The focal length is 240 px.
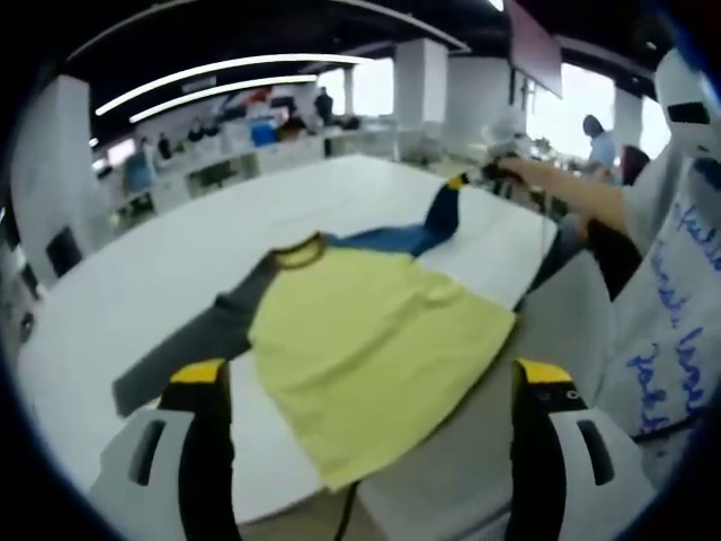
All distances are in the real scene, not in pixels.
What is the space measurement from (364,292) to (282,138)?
2493mm

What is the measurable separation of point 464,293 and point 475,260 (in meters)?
0.124

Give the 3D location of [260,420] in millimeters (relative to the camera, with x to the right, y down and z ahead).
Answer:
(-132, 191, 225)

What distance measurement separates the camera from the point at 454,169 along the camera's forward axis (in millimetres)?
3536

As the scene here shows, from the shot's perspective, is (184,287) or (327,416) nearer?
(327,416)

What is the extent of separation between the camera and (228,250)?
1.727 feet

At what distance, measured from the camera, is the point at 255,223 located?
2.107ft

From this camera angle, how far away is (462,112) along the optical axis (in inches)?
149.75

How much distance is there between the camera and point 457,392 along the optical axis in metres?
0.260

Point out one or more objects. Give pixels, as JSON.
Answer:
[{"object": "dark hanging sign", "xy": [532, 47]}]

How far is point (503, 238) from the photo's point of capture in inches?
22.53

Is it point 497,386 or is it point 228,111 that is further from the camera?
point 228,111

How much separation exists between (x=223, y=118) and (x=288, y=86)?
1684mm

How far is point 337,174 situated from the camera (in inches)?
39.94

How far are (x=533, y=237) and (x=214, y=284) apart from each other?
0.827 metres

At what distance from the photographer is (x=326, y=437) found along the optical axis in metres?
0.213

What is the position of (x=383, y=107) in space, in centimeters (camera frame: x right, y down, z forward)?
(30.8, -334.6, 435.6)

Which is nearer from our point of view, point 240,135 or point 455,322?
point 455,322
